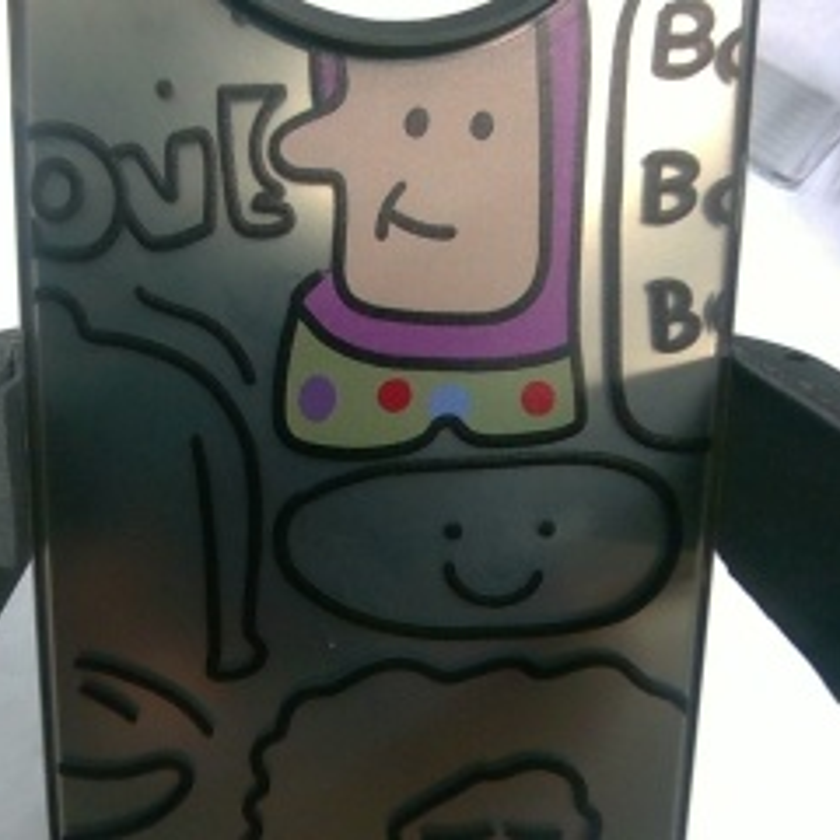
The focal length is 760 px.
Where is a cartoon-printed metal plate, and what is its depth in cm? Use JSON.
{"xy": [379, 246], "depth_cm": 7.6}
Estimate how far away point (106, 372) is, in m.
0.077
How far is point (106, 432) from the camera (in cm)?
7.8
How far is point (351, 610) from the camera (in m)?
0.081
